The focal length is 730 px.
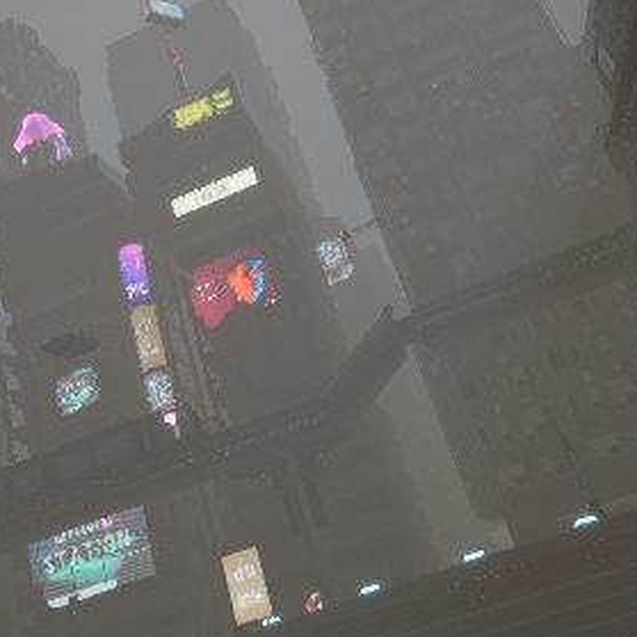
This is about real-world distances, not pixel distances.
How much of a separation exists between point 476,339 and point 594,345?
780 cm

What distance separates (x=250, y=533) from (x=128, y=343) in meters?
21.3

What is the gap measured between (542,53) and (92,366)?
142 ft

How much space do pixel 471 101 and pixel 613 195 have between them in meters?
13.1

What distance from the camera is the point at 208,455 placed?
43.9 m

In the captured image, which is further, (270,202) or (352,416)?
(270,202)

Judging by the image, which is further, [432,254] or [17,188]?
[17,188]

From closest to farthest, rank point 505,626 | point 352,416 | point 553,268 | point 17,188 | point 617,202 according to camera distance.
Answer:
point 505,626, point 553,268, point 352,416, point 617,202, point 17,188

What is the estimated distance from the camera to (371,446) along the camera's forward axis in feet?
174

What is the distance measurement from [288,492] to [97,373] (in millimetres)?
20306

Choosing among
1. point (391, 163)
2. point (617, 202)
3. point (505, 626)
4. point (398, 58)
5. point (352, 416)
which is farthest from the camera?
point (398, 58)

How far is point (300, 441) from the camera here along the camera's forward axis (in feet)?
150

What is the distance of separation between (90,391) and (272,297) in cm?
1605

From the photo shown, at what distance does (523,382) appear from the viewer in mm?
51072

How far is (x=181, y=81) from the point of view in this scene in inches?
2564

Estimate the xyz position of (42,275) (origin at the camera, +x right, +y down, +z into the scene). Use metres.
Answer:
(-24.12, -4.02, 62.34)

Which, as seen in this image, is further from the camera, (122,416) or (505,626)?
(122,416)

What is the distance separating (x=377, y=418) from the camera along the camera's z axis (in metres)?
59.1

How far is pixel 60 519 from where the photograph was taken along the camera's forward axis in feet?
150

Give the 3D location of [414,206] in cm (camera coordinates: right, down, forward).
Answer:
(708, -862, 5449)

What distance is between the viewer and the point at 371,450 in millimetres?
53006

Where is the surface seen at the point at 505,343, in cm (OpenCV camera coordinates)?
(1291, 145, 5196)

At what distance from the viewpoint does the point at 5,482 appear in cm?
4659
